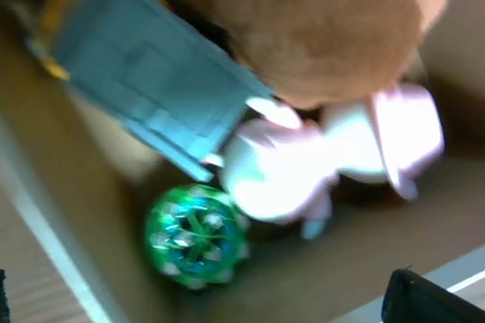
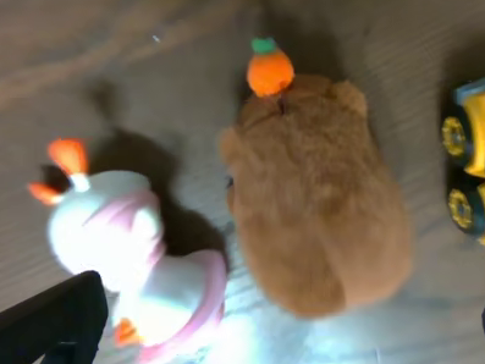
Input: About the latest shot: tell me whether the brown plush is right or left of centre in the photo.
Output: right
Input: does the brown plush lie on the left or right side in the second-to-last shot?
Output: right
